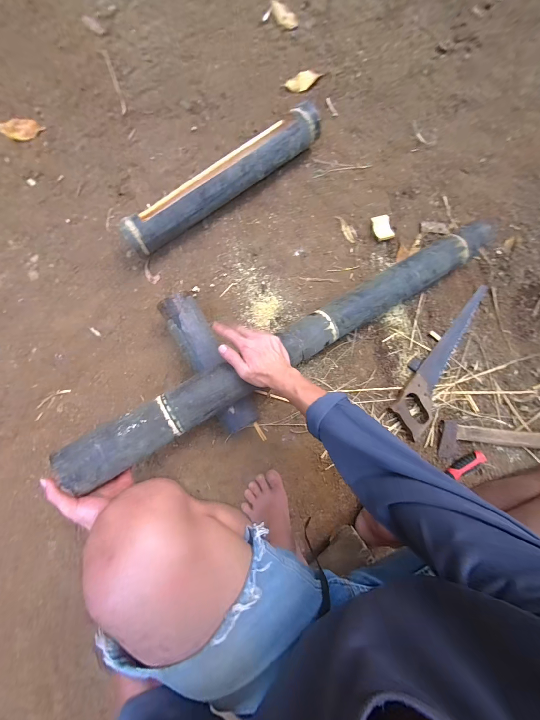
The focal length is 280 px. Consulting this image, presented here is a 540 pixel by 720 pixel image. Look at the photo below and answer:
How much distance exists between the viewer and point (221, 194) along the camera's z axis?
2.020ft

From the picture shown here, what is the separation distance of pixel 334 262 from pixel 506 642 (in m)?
0.669

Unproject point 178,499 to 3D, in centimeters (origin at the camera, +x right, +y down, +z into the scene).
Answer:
(-9.0, 13.8, 27.8)

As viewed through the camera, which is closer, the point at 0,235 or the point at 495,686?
the point at 495,686

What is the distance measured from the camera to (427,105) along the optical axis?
0.734 metres

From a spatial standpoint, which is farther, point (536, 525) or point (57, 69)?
point (57, 69)

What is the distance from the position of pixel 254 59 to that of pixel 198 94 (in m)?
0.169

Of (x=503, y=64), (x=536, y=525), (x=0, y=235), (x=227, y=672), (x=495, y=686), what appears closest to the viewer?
(x=495, y=686)

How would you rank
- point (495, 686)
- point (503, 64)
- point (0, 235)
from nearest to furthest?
point (495, 686) → point (0, 235) → point (503, 64)

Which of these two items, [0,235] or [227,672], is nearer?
[227,672]

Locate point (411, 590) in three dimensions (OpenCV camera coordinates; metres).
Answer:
(0.130, 0.212, 0.259)

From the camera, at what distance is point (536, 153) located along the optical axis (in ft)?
2.468

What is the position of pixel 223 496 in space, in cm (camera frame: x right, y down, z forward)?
(-10.8, 31.7, 65.5)

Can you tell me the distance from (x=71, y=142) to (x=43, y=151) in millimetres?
65

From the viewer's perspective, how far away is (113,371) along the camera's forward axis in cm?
65.0

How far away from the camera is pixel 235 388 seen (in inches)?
20.43

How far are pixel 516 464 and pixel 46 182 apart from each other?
4.229 ft

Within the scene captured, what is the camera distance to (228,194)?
62.5 cm

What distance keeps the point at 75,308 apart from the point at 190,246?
0.294 metres

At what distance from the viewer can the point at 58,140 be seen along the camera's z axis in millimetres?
655

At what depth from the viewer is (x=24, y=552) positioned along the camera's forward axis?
62.1 cm

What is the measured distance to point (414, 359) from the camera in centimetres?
70.1

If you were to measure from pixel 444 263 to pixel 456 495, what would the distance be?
536mm
